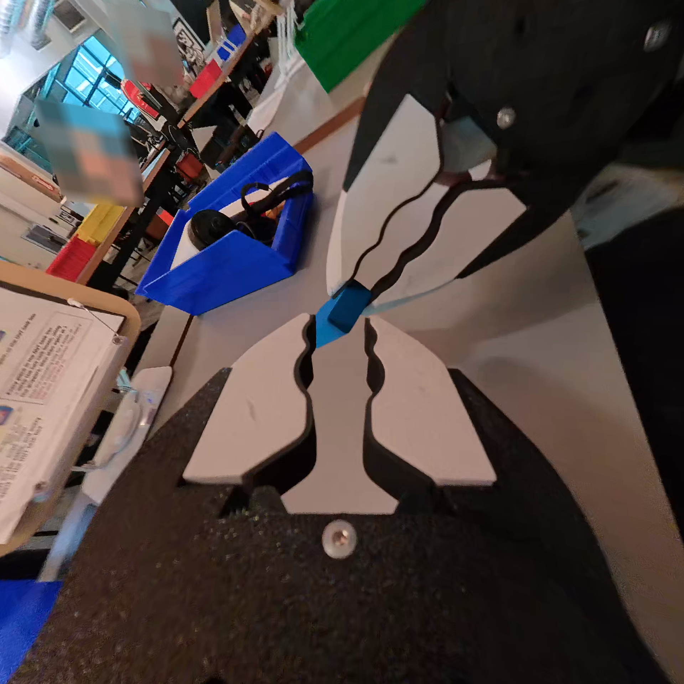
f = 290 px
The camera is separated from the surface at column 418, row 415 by 3.0 inches.
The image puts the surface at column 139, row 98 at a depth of 137.0 inches.
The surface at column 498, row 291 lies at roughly 9.0 inches from the camera.
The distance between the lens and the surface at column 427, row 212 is 12.3 inches.
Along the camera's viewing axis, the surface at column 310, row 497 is 9.6 inches out.
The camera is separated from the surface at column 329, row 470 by 9.6 inches.
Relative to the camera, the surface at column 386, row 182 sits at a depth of 4.8 inches.
